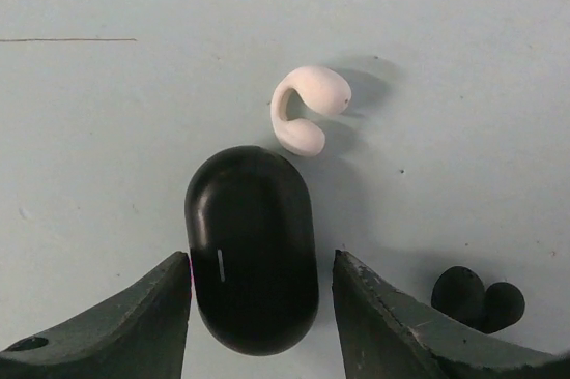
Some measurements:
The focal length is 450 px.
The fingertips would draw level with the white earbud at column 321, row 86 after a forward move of 2.9 centimetres.
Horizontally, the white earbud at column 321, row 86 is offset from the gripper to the right.
